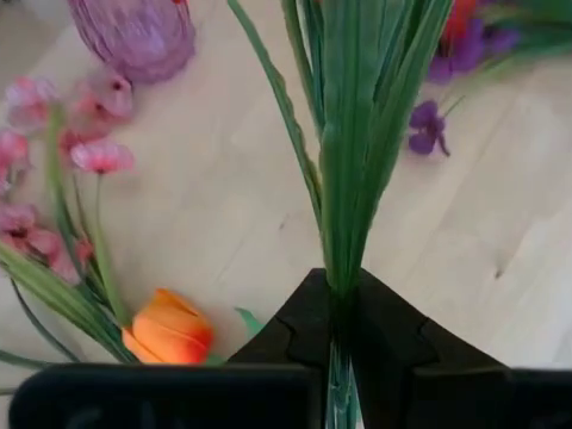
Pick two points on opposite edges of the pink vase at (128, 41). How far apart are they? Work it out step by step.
Real size ≈ 7.0 cm
Edges: (84, 41), (193, 41)
Size in pixels = 193 - 84 = 109 px
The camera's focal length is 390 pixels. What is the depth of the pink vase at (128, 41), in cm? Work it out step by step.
Depth = focal length * real size / size in pixels = 390 * 7.0 / 109 = 25.0 cm
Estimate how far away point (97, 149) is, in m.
0.209
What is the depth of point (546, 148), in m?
0.251
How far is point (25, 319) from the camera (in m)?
0.221
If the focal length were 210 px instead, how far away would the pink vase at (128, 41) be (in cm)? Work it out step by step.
Depth = focal length * real size / size in pixels = 210 * 7.0 / 109 = 13.5 cm
